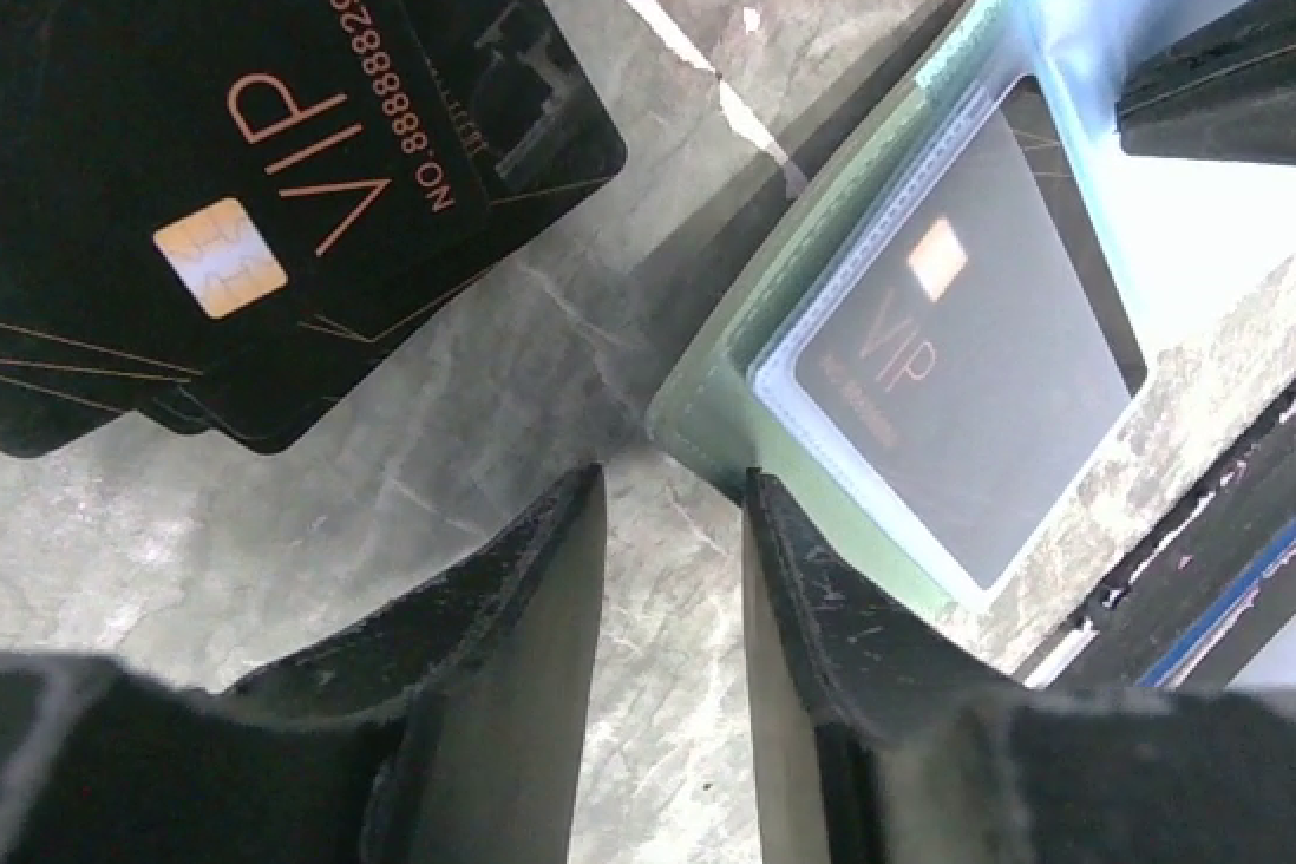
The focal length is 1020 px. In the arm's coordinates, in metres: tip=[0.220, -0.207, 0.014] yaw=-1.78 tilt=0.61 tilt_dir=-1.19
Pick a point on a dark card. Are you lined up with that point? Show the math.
Dark card: at (961, 376)
Going straight down, the gripper lands at: (645, 461)
Gap right in the image: about 0.050 m
Gap up in the image: about 0.007 m
Image right, in the arm's axes = (cos(yaw), sin(yaw)) = (cos(-1.78), sin(-1.78)) = (-0.208, -0.978)
Image up, in the arm's axes = (-sin(yaw), cos(yaw)) = (0.978, -0.208)
Move = gap right * image right + gap up * image up = 0.050 * (-0.208, -0.978) + 0.007 * (0.978, -0.208) = (-0.004, -0.050) m
New position = tip + move = (0.220, -0.207) + (-0.004, -0.050) = (0.216, -0.257) m
Length of the move = sqrt((-0.004)^2 + (-0.050)^2) = 0.050 m
Lined up (within 0.02 m)? 0.050 >= 0.02, so no
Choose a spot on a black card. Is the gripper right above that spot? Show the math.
Black card: at (79, 105)
Going straight down, the gripper lands at: (645, 461)
Gap right in the image: about -0.058 m
Gap up in the image: about 0.066 m
Image right, in the arm's axes = (cos(yaw), sin(yaw)) = (cos(-1.78), sin(-1.78)) = (-0.208, -0.978)
Image up, in the arm's axes = (-sin(yaw), cos(yaw)) = (0.978, -0.208)
Move = gap right * image right + gap up * image up = -0.058 * (-0.208, -0.978) + 0.066 * (0.978, -0.208) = (0.077, 0.043) m
New position = tip + move = (0.220, -0.207) + (0.077, 0.043) = (0.297, -0.164) m
Length of the move = sqrt(0.077^2 + 0.043^2) = 0.088 m
Lined up (within 0.02 m)? 0.088 >= 0.02, so no
